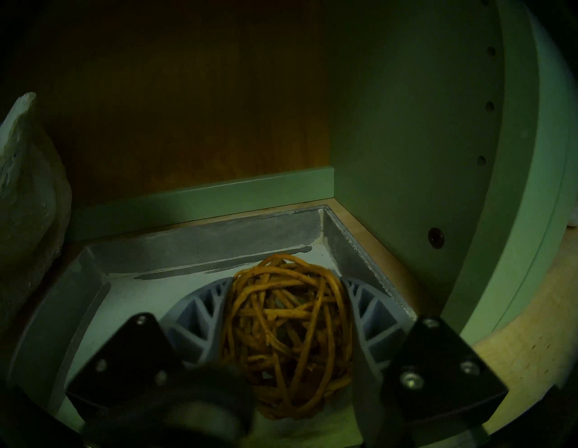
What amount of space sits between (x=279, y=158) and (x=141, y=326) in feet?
1.027

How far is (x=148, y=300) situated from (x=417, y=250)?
260 mm

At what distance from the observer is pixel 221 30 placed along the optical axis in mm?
249

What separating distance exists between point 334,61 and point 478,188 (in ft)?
0.832

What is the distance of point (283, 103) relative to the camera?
31.0 cm

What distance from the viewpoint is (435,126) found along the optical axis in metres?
0.144

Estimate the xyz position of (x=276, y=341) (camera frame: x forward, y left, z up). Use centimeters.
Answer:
(9.3, 0.4, -5.2)

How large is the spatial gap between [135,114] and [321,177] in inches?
11.48

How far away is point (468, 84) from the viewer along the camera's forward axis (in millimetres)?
107

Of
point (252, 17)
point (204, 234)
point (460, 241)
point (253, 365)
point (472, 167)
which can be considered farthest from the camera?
point (252, 17)

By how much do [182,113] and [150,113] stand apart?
46mm

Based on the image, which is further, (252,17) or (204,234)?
(252,17)

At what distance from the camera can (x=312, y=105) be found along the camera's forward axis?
1.042 ft

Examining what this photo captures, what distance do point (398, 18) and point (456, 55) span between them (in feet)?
0.234

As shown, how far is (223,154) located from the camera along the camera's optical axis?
327 millimetres

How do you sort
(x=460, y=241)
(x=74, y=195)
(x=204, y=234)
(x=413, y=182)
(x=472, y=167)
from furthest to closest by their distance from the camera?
(x=74, y=195)
(x=204, y=234)
(x=413, y=182)
(x=460, y=241)
(x=472, y=167)

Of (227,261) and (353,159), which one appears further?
(353,159)

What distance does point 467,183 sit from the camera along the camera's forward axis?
12.8 centimetres

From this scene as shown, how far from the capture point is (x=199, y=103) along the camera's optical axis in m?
0.289

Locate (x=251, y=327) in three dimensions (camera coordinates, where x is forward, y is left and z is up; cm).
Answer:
(10.2, 1.6, -5.0)

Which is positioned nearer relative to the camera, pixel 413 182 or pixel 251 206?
pixel 413 182

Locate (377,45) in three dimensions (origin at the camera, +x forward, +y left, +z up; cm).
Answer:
(18.0, -8.6, 16.6)

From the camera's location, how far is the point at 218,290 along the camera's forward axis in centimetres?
10.2
